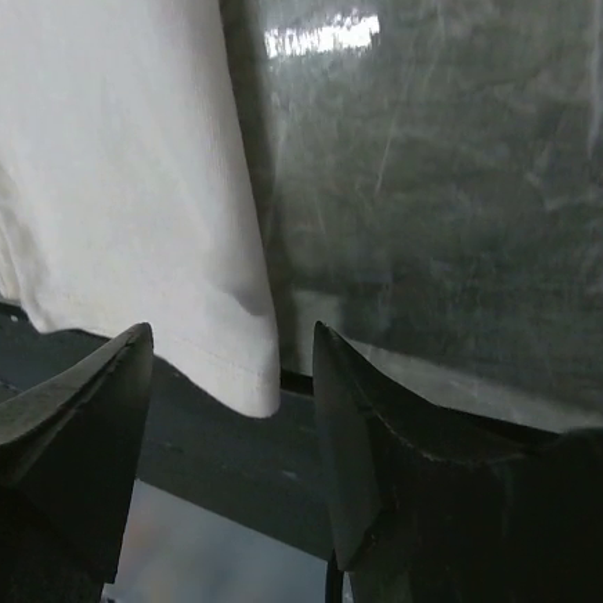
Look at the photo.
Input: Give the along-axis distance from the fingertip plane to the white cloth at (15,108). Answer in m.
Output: About 0.063 m, forward only.
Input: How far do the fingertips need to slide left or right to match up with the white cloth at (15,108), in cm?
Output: Around 6.8 cm to the left.
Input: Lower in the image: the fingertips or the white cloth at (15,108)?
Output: In the image, the fingertips appear lower than the white cloth at (15,108).
